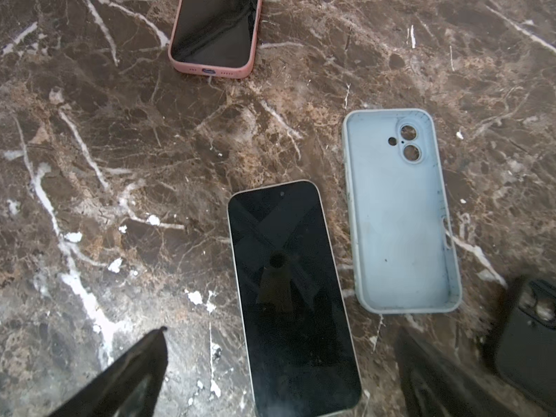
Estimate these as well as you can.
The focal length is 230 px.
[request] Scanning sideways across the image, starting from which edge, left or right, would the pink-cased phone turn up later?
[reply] right
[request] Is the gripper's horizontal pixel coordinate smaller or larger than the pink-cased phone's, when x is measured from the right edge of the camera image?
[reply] smaller
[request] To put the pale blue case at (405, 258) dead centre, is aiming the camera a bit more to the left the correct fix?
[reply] no
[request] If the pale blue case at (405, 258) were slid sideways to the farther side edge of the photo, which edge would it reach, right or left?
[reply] left
